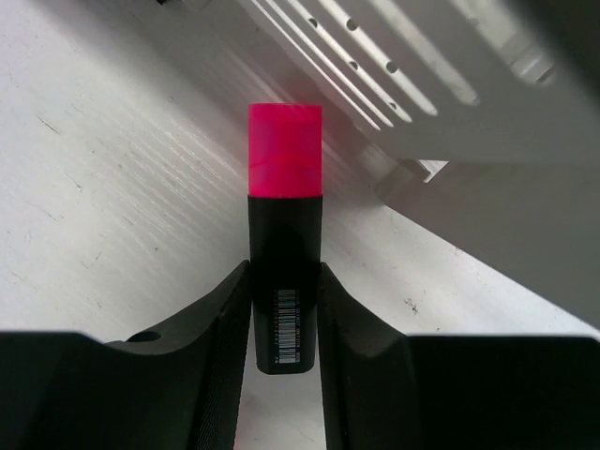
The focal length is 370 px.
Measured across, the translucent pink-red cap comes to 2.5 cm.
